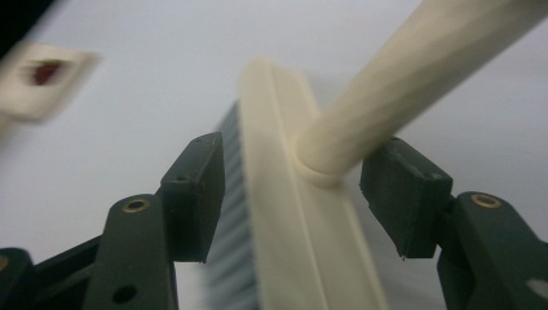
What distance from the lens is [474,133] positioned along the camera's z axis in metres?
0.133

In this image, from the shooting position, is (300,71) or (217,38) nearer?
(300,71)

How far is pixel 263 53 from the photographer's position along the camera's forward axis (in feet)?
0.715

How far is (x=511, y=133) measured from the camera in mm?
127

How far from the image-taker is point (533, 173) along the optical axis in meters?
0.117

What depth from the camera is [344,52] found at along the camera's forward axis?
18.7cm

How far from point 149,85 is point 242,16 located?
107 millimetres

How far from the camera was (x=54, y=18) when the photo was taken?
46.7 centimetres

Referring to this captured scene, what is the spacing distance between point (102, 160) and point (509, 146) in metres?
0.276

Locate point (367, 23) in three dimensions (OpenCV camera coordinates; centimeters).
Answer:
(6.4, -8.9, 18.9)

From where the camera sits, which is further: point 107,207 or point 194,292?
point 107,207

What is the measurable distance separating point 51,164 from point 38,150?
4.1 centimetres

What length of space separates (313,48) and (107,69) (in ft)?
0.786

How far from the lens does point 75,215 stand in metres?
0.222

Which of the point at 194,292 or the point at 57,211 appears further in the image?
the point at 57,211

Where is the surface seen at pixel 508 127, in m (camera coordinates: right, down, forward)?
(0.108, -0.013, 0.128)

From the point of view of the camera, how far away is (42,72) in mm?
377
